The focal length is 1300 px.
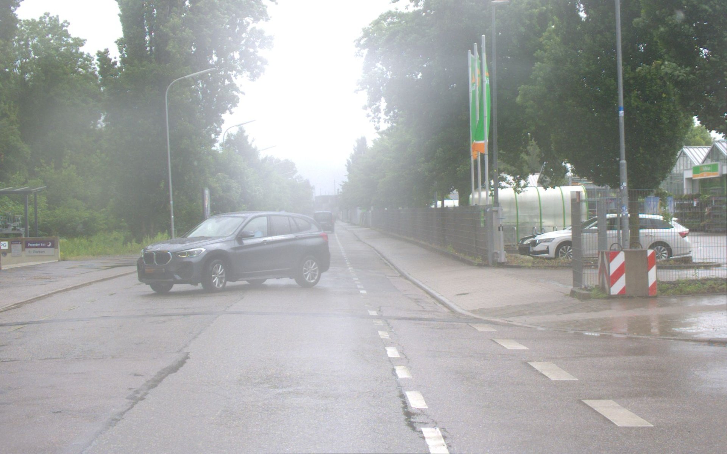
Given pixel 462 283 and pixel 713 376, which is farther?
pixel 462 283

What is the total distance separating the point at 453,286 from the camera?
2576cm

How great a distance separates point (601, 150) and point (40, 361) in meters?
25.1

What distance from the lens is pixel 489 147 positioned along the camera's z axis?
42.6m

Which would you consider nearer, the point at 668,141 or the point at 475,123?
the point at 668,141

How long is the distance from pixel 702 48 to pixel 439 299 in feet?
22.7

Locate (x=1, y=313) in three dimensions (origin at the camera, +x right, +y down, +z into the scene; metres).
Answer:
(-5.65, 1.43, 20.40)

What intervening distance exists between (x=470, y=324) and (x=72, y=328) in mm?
5194

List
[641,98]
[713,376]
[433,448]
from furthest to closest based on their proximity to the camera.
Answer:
[641,98] → [713,376] → [433,448]

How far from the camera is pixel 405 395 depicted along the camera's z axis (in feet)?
34.0

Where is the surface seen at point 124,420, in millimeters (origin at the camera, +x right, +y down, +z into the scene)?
(-1590, 1324, 8701)

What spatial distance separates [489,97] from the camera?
4242 centimetres

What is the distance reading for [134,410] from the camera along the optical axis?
9.11 m

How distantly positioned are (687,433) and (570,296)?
500 inches

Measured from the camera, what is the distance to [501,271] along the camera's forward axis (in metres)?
29.1

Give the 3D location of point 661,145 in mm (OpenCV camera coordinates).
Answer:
(8075, -2059, 34887)

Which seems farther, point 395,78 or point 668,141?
point 395,78

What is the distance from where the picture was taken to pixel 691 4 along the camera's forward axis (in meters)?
23.0

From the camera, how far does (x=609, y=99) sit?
35767mm

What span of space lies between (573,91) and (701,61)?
1414 centimetres

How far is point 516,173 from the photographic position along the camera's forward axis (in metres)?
47.7

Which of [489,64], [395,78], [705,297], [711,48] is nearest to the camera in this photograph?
[705,297]

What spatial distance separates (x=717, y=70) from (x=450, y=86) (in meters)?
27.4
